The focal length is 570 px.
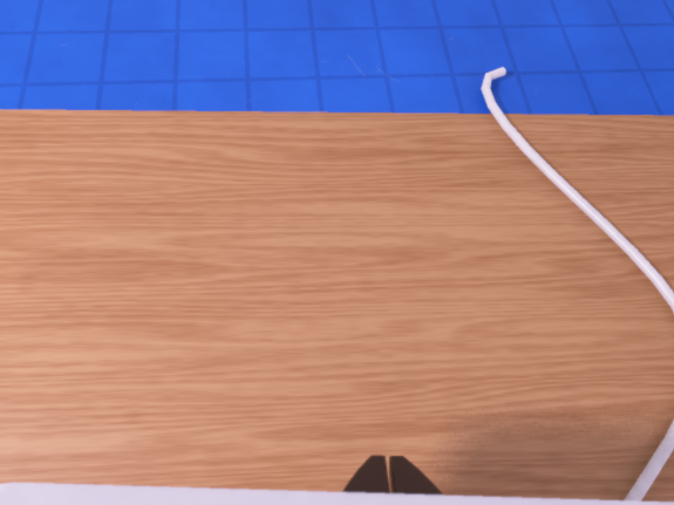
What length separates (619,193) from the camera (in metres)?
0.276

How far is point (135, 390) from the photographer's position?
8.56 inches

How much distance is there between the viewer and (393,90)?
0.302m

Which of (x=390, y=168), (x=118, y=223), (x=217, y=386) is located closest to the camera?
(x=217, y=386)

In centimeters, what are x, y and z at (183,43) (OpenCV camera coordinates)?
(-8.3, -11.3, 30.8)

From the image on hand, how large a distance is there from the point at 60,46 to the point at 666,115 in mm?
325

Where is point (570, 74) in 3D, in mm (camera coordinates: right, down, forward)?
(131, -100, 317)

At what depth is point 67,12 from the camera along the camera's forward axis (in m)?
0.314

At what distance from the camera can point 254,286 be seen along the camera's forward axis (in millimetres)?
241

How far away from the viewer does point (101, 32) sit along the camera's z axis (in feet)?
1.011

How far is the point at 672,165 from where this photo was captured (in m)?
0.287

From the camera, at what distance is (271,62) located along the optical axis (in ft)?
1.004

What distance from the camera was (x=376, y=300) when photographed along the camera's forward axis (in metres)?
0.241

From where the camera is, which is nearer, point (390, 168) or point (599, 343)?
point (599, 343)

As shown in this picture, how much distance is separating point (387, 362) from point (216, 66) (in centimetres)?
18.2

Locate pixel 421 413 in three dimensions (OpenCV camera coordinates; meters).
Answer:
(0.033, 0.063, 0.220)

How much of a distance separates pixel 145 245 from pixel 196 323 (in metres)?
0.044

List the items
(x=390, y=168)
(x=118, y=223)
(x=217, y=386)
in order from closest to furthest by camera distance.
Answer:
(x=217, y=386), (x=118, y=223), (x=390, y=168)

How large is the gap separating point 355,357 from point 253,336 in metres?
0.042

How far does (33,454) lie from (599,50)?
1.133 ft

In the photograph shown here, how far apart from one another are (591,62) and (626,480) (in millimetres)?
227

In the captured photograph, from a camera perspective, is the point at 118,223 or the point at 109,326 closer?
the point at 109,326
